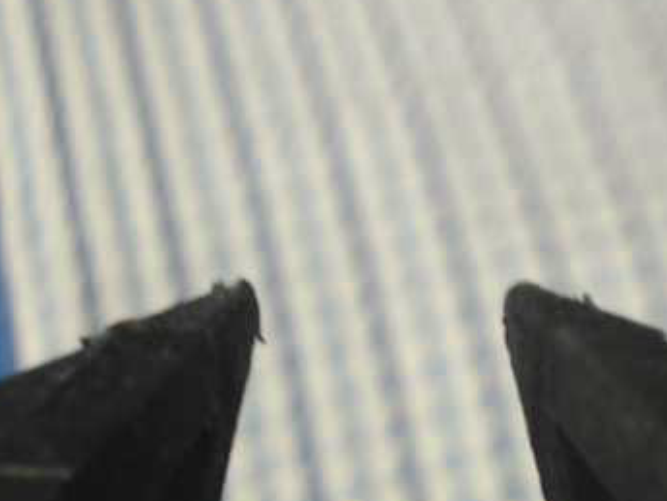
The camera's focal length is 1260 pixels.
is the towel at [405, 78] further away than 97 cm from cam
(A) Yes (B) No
B
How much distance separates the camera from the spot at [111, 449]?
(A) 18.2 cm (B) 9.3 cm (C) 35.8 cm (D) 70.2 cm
B
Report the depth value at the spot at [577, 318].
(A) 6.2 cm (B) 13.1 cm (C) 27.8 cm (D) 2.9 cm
B
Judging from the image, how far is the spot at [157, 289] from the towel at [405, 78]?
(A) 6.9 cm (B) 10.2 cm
B
